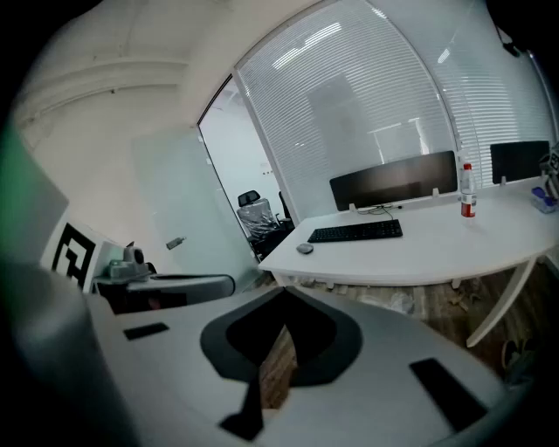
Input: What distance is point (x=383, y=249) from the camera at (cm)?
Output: 40.5 centimeters
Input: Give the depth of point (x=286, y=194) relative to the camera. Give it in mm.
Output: 1113 millimeters
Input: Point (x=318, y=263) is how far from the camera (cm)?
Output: 50.5 centimeters
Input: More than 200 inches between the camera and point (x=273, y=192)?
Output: no
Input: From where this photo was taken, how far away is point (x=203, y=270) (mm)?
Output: 1394 millimeters
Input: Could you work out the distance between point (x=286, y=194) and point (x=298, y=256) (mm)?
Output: 647 millimeters
